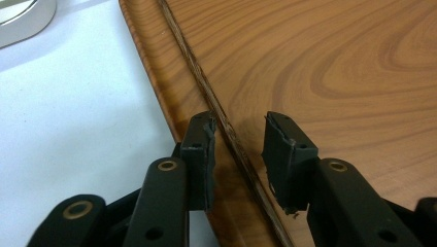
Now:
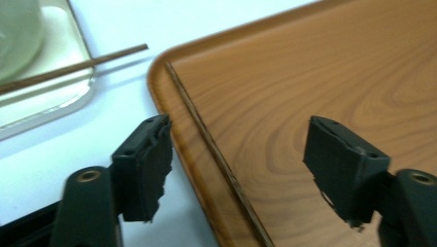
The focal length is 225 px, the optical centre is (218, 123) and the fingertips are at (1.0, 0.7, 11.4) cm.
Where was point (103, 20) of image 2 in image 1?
out of view
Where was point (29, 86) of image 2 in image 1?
out of view
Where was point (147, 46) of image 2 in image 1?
out of view
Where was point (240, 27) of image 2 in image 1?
out of view
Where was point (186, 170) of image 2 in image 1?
[164, 112]
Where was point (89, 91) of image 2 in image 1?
[43, 9]
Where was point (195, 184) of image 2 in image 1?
[175, 129]
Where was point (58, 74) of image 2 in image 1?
out of view
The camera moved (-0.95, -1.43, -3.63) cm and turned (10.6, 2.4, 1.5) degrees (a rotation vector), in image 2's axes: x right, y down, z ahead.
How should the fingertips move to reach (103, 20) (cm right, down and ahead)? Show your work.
In image 1: out of view, so can't triangulate
Depth ~ 22.0 cm
Right of the camera ~ -11.4 cm
Down from the camera ~ -10.3 cm
From the fingertips = (right, down, depth) - fingertips = (-11.4, -10.3, 22.0) - (1.0, 0.7, 11.4) = (-12.4, -11.0, 10.6) cm
Would closing now pinch that exact spot? no
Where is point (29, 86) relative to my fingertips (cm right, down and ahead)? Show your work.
In image 1: out of view, so can't triangulate
Depth ~ 16.2 cm
Right of the camera ~ -13.8 cm
Down from the camera ~ -2.8 cm
From the fingertips = (right, down, depth) - fingertips = (-13.8, -2.8, 16.2) - (1.0, 0.7, 11.4) = (-14.8, -3.5, 4.8) cm
Would closing now pinch that exact spot? no
